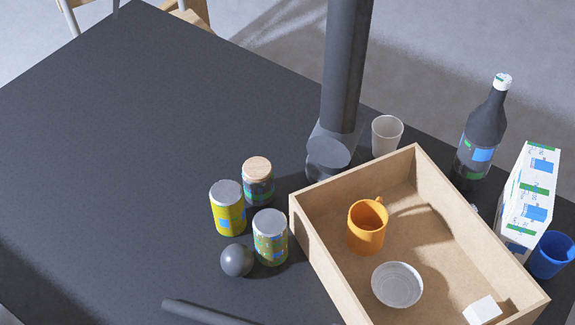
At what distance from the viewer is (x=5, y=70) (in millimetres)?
2512

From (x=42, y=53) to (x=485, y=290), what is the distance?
226.3 cm

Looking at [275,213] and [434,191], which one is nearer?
[275,213]

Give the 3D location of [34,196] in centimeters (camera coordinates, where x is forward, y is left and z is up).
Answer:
(125.4, 56.9, -7.7)

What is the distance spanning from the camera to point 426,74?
2442 millimetres

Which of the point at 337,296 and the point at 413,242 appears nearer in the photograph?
the point at 337,296

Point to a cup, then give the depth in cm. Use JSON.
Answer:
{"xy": [554, 250], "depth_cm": 110.0}

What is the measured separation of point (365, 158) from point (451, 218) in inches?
10.17

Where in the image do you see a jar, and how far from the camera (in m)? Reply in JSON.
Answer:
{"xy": [258, 181], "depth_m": 1.153}

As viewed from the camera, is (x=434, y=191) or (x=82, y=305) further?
(x=434, y=191)

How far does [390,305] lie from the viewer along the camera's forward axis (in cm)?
103.6

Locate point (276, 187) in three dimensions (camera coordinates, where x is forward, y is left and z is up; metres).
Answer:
(1.257, 0.024, -0.057)

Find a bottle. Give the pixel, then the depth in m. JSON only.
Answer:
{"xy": [481, 138], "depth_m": 1.110}

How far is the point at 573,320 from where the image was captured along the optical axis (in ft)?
5.650

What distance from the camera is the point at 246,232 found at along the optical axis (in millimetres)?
1184

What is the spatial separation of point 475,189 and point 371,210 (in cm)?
27.1

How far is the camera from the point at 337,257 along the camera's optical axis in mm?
1138

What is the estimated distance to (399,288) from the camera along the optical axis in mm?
1089

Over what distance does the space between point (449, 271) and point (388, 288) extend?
0.132 m

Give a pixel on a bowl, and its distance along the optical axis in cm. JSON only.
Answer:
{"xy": [397, 284], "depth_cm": 109.3}

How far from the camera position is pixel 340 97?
104.4 centimetres
